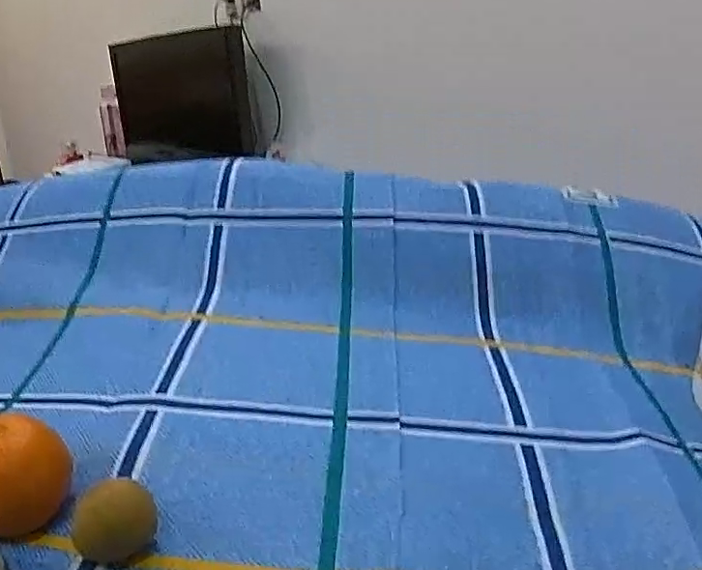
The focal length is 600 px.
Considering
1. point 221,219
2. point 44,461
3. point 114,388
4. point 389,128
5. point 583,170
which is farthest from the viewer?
point 389,128

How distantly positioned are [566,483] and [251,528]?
11.7 cm

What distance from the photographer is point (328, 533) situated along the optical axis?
6.99 inches

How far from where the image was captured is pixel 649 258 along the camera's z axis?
32.8 cm

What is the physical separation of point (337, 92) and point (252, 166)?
4.419 feet

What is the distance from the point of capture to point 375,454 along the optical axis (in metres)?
0.21

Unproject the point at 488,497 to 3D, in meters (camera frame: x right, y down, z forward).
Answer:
(0.050, 0.071, 0.196)

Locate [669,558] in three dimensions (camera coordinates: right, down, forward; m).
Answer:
(0.113, 0.081, 0.165)

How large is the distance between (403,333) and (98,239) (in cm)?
20.1

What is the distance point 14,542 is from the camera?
0.17m

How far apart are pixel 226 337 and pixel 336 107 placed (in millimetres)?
1478

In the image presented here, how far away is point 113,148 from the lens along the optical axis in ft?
7.88

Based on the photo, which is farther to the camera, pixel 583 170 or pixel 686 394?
pixel 583 170

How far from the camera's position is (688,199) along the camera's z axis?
1070 millimetres

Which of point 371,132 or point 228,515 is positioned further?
point 371,132

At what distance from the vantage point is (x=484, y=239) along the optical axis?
33.7cm

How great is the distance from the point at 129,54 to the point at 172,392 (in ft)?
7.01

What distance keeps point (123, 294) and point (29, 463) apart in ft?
0.57

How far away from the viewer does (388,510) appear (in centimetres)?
18.8

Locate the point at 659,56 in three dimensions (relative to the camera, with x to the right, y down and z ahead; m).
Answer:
(0.626, -0.499, 1.022)

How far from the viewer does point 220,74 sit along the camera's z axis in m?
1.74

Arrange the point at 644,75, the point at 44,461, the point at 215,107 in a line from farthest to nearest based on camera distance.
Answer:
the point at 215,107 → the point at 644,75 → the point at 44,461

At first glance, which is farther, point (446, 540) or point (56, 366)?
point (56, 366)
